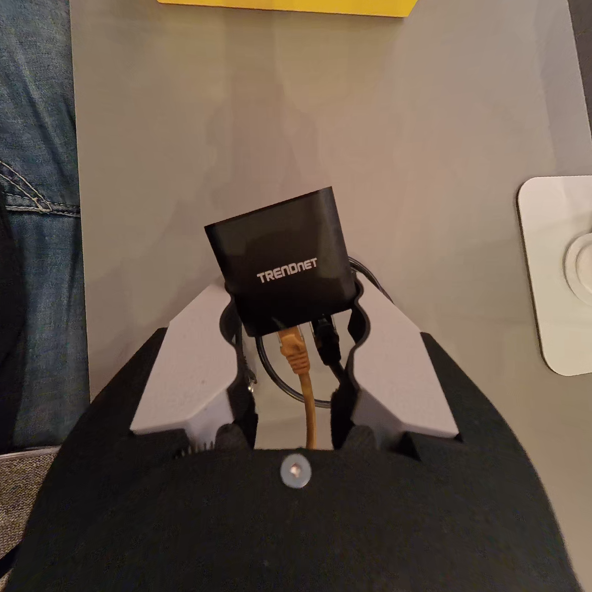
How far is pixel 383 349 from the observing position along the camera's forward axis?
0.270 ft

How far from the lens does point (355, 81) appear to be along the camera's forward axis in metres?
0.275

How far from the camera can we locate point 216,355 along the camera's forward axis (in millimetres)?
79

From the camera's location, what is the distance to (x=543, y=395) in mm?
280

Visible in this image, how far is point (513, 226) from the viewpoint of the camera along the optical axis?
0.956 feet

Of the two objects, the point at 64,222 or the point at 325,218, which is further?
the point at 64,222

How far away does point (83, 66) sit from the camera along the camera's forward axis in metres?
0.235

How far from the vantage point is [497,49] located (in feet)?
1.005

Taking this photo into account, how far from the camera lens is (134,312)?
0.741 feet

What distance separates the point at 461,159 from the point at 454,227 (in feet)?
0.263

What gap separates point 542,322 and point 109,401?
0.388 metres

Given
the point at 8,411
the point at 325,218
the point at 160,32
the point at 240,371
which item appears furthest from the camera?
the point at 160,32

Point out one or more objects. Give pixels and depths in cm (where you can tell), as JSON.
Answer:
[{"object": "black switch", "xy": [280, 255], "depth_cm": 10.2}, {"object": "grey table", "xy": [286, 108], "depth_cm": 26.2}, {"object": "orange ethernet cord", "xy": [298, 354]}, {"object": "black cord", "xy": [327, 347]}]

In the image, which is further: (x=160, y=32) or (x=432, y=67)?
(x=432, y=67)

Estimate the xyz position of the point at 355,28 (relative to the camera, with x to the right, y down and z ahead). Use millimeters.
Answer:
(66, -293, 280)

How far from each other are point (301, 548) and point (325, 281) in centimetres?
8.1

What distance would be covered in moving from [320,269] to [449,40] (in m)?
0.384

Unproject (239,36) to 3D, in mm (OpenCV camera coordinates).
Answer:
(-58, -264, 259)
